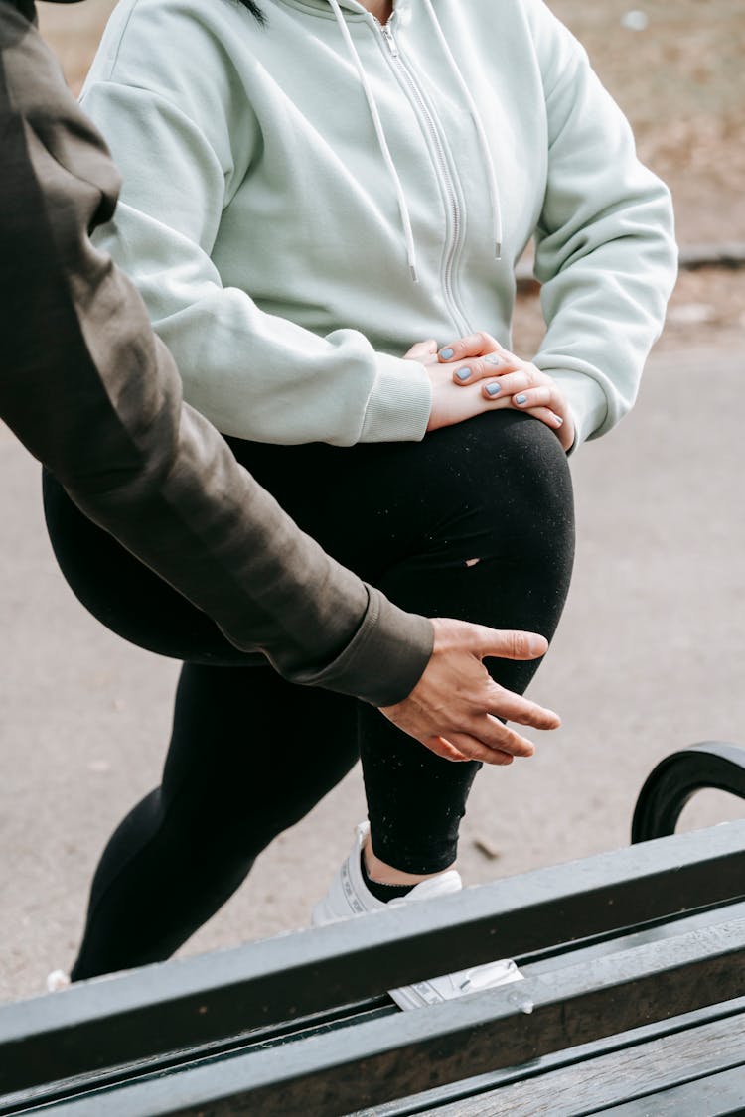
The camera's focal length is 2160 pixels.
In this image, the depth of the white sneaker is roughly 7.6 feet.
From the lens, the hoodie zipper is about 7.5 feet away.
